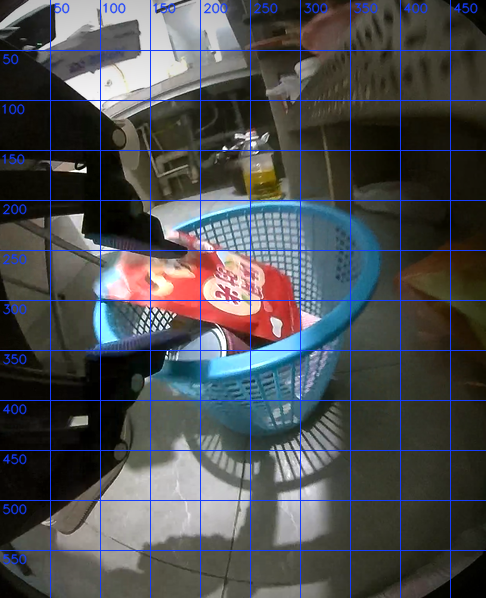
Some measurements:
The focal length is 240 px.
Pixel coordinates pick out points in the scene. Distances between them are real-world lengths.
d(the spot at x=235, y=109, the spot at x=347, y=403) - 152.4 cm
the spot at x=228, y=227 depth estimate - 27.6 cm
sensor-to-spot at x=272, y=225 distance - 26.7 cm
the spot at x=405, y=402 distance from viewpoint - 20.9 cm
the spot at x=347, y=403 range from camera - 23.6 cm
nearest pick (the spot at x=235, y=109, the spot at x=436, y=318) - the spot at x=436, y=318
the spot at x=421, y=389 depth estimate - 21.0 cm
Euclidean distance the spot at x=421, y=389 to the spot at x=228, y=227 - 30.9 cm
